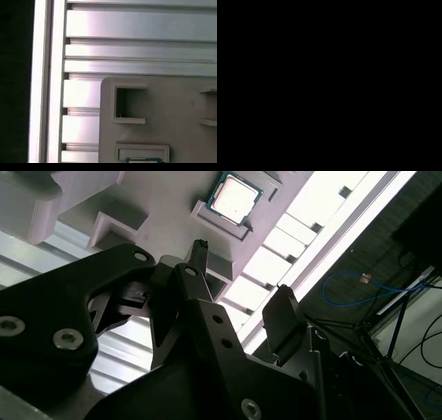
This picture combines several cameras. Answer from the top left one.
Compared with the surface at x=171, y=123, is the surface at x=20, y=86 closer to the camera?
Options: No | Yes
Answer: No
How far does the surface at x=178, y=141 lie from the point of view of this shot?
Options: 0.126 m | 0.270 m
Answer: 0.270 m
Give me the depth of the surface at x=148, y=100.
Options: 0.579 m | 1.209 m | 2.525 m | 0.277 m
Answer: 0.277 m
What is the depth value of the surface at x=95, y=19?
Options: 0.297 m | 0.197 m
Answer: 0.297 m
